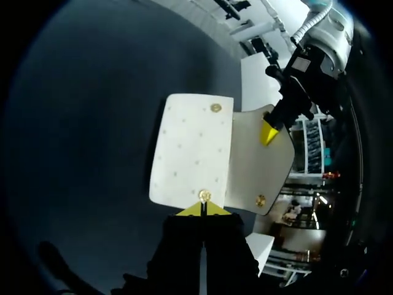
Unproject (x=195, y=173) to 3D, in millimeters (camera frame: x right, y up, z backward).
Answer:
(-12, -30, -192)

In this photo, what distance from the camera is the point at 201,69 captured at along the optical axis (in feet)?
1.142

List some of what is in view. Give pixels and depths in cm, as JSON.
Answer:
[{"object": "stud", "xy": [203, 195], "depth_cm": 18.3}]

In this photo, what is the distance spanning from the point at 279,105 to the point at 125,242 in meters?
0.365

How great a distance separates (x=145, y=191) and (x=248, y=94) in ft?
1.720

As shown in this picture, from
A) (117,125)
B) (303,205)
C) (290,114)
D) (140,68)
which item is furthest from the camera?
(303,205)

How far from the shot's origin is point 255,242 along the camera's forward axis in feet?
1.636

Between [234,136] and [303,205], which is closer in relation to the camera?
[234,136]

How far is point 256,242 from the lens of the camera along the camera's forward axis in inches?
19.80

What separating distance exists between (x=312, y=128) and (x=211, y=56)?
8.489 feet

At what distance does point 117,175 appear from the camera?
189 mm

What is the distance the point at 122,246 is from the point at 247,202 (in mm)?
259

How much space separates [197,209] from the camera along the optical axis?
9.1cm

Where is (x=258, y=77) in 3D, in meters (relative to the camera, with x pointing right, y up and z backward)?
(0.246, 0.337, -0.474)

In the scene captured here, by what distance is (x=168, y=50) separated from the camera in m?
0.260

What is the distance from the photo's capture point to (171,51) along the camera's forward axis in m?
0.266

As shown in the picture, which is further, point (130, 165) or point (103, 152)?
point (130, 165)

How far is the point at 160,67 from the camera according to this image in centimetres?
24.8
